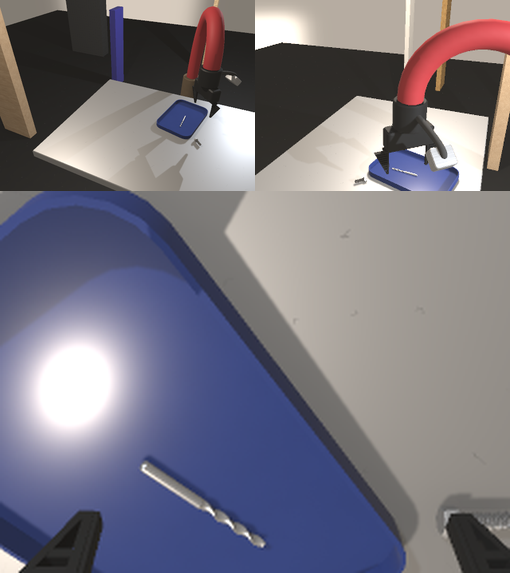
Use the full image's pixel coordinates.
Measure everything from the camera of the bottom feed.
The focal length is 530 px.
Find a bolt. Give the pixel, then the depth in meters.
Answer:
(485, 516), 0.232 meters

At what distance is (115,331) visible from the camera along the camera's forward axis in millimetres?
181

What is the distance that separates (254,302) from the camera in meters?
0.18

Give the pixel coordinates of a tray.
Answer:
(107, 395)

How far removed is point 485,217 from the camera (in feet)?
0.55

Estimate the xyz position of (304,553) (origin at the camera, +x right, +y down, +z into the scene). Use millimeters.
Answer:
(24, 83, 249)

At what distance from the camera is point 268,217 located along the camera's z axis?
0.539 feet

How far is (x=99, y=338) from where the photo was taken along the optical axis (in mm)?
182

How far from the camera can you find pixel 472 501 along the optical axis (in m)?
0.24

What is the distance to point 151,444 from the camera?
0.21 metres

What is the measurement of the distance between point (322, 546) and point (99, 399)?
0.13 m

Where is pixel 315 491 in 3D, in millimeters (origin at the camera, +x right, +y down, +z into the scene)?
(26, 48, 226)

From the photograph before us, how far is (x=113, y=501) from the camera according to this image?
0.23 metres
